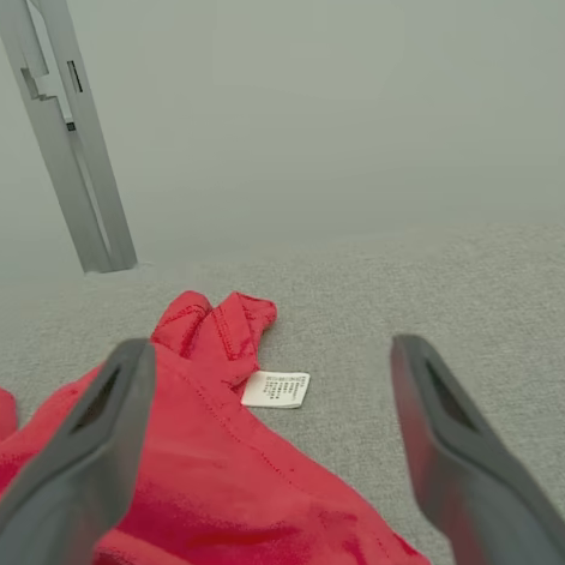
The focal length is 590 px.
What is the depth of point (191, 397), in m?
0.269
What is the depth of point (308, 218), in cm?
76.7
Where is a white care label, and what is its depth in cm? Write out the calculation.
Position in the image: (275, 389)
Endpoints: (244, 388), (305, 390)
Span in the image = sqrt((305 - 244)^2 + (390 - 388)^2) = 61 px
True span ≈ 3.1 cm
Depth = focal length * true span / span in the image = 590 * 3.1 / 61 = 30.0 cm
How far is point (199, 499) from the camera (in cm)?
21.5
